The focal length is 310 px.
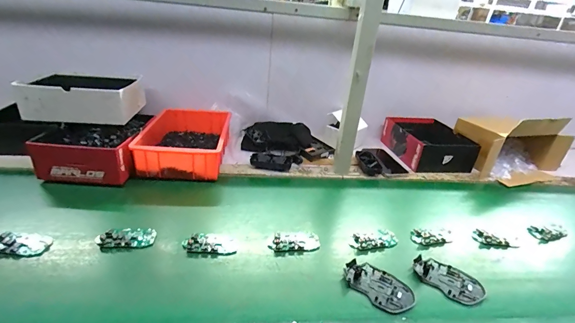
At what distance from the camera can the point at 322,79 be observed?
1159 millimetres

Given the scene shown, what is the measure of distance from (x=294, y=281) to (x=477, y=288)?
0.320 m

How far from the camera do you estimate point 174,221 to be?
60.0 cm

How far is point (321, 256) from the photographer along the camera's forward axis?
0.567 metres

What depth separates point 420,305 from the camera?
19.27 inches

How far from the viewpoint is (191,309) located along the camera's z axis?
446 millimetres

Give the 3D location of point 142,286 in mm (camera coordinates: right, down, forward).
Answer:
(-227, 195, 478)

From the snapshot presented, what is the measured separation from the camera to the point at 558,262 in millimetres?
625

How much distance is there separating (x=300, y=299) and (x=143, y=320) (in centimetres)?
22.9

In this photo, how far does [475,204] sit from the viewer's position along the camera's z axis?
809 mm

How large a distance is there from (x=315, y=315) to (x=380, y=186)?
17.08 inches

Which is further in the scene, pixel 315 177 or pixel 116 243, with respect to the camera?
pixel 315 177

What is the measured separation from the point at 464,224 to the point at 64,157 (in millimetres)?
921

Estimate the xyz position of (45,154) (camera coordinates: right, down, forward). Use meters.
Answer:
(-0.542, -0.017, 0.682)

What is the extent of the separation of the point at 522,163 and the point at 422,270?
0.674m

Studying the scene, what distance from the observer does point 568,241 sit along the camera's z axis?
683mm

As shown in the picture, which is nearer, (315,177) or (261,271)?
(261,271)

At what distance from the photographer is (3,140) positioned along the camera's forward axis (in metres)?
0.838

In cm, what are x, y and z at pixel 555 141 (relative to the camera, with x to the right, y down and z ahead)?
(83.7, -6.3, 95.3)

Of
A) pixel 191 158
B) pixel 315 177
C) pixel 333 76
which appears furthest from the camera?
pixel 333 76

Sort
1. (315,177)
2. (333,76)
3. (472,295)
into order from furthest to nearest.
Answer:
1. (333,76)
2. (315,177)
3. (472,295)

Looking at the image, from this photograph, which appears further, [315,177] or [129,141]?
[315,177]

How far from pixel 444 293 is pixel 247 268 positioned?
33.9 centimetres
